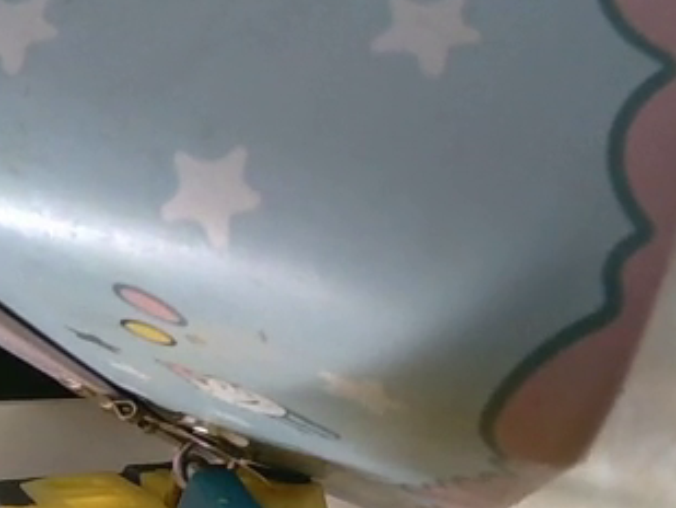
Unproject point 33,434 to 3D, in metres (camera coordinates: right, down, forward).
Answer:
(-0.070, 0.041, 0.192)

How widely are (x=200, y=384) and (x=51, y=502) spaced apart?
0.179 feet

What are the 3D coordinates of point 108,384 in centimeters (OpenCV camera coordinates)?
(-3.1, 1.8, 11.5)

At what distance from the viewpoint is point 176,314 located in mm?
65

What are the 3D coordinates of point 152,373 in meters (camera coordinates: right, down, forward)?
(-0.020, 0.013, 0.092)

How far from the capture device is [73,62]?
6.0cm

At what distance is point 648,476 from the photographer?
0.228m

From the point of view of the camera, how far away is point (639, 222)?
55 millimetres

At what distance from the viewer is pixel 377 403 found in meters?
0.067

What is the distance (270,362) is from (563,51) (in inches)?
1.23

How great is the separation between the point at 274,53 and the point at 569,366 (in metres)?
0.029

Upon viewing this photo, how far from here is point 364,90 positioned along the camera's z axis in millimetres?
58

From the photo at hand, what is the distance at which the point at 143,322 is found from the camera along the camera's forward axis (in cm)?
7.0

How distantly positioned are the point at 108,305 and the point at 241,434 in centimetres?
5.1

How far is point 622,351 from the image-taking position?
0.057 metres

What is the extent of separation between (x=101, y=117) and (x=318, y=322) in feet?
0.068

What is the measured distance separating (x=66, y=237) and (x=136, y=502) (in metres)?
0.077

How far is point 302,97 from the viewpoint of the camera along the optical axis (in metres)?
0.058
